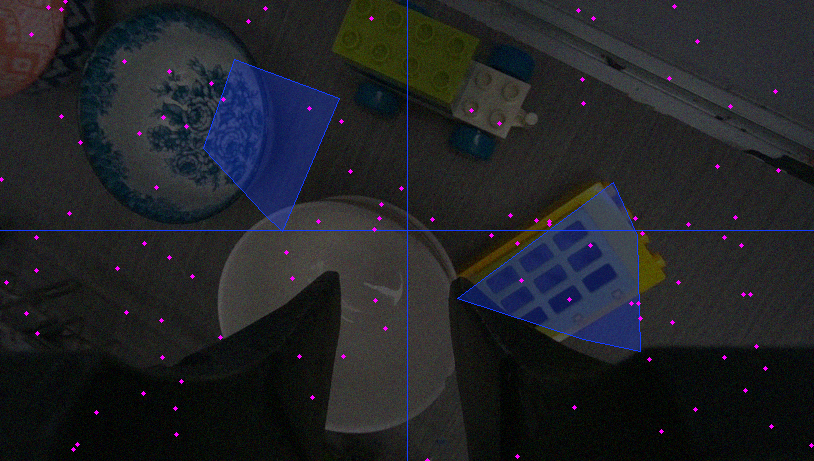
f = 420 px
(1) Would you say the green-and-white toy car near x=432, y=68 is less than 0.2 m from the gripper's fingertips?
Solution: Yep.
